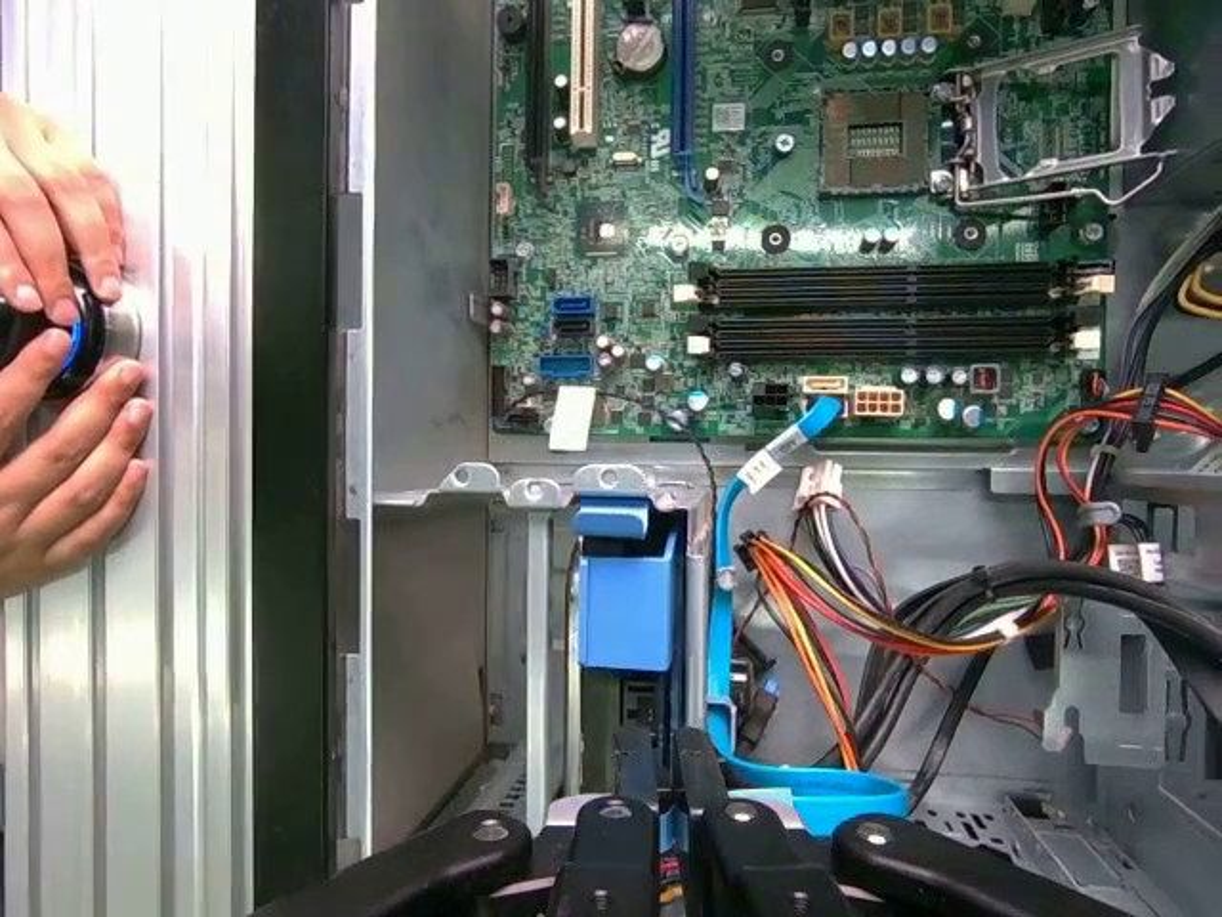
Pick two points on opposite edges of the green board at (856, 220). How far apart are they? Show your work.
True span ≈ 24.1 cm
Edge pixels: (494, 217), (1105, 223)
Apparent span = √((1105 - 494)² + (223 - 217)²) = 611 px
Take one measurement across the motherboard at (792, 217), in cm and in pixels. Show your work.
True span ≈ 24.2 cm
Edge pixels: (493, 211), (1110, 224)
Apparent span = √((1110 - 493)² + (224 - 211)²) = 617 px
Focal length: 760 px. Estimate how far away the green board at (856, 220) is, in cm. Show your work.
Distance from the camera = focal length · true span / apparent span = 760 · 24.1 / 611 = 30.0 cm
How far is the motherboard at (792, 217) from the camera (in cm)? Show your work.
Distance from the camera = focal length · true span / apparent span = 760 · 24.2 / 617 = 29.8 cm
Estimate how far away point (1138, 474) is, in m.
0.252
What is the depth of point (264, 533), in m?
0.174
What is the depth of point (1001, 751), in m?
0.306
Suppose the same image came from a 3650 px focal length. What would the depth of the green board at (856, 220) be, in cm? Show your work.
Distance from the camera = focal length · true span / apparent span = 3650 · 24.1 / 611 = 144.0 cm
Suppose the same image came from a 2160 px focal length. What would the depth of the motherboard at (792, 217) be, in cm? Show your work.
Distance from the camera = focal length · true span / apparent span = 2160 · 24.2 / 617 = 84.7 cm
